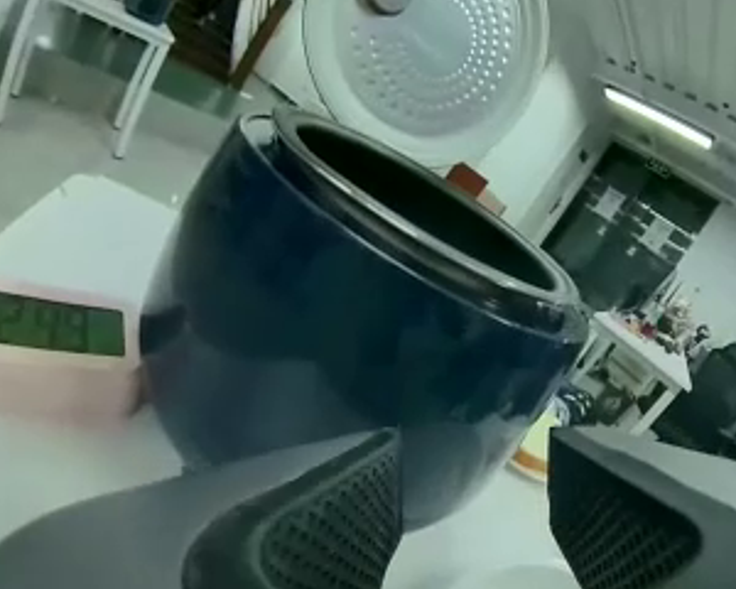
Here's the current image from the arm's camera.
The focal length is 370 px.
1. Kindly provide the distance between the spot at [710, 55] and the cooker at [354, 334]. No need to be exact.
about 133 inches
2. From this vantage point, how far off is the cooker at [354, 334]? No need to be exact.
about 6 inches
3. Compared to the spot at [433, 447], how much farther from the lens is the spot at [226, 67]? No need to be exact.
about 150 inches
